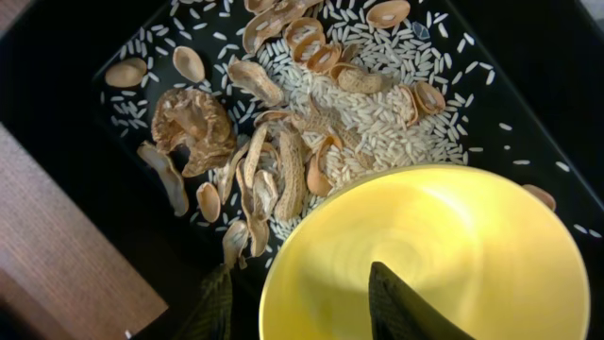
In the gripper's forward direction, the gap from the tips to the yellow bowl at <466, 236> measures 4.6 cm.
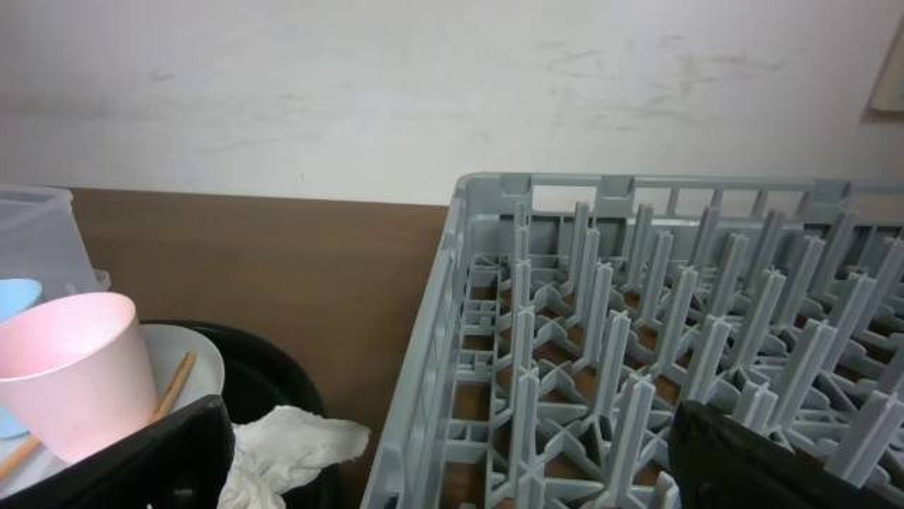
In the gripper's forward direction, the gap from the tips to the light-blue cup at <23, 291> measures 19.1 cm.
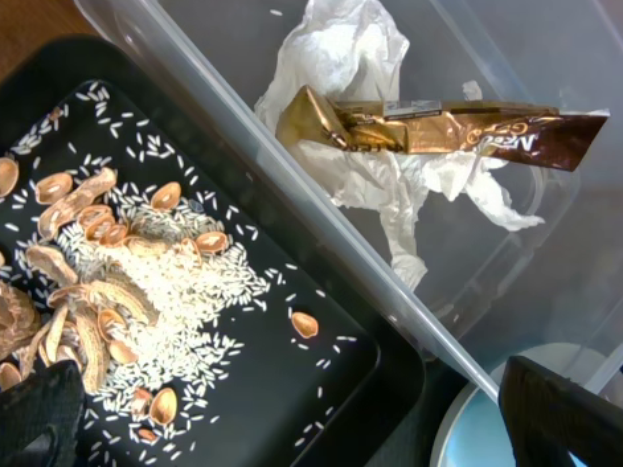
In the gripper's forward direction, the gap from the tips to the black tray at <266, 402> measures 12.4 cm.
